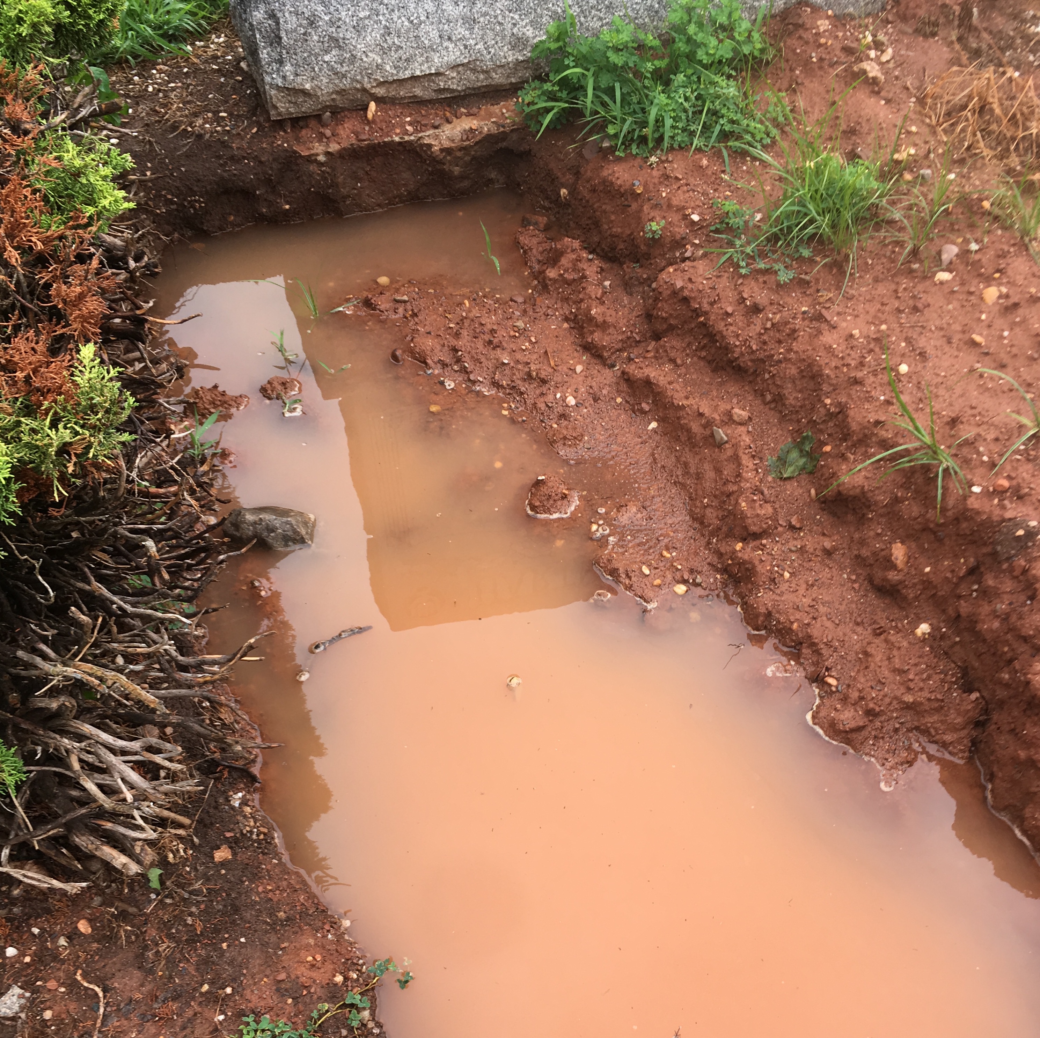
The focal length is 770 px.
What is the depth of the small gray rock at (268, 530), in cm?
294.3
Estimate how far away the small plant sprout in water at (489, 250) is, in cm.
385.7
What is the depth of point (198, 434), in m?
3.111
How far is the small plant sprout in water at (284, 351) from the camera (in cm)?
351.0
